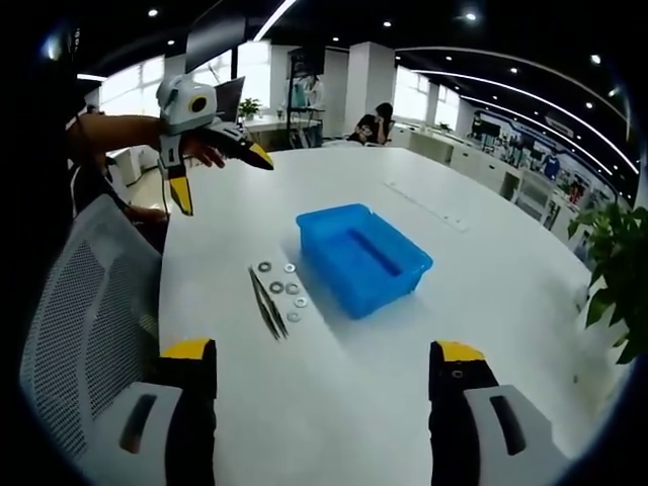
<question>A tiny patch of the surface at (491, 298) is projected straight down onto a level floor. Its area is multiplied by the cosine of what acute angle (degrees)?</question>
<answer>0</answer>
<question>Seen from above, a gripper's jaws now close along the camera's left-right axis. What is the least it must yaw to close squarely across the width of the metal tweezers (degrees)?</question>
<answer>32</answer>
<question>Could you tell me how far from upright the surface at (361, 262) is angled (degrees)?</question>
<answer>90</answer>
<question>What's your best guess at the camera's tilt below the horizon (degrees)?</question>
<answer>37</answer>
